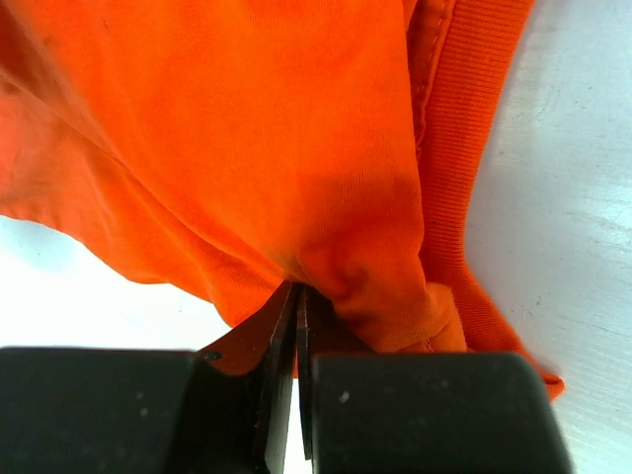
Distance from pixel (x=158, y=344) to pixel (x=434, y=144)?
[1] 343 mm
[2] 578 mm
[3] 204 mm
=> 3
Distance from pixel (x=430, y=110) to pixel (x=379, y=83)?
[1] 70 mm
[2] 154 mm
[3] 32 mm
[4] 15 mm
=> 4
Distance from pixel (x=164, y=149) to pixel (x=98, y=58)?
[1] 88 mm
[2] 37 mm
[3] 135 mm
[4] 57 mm
=> 2
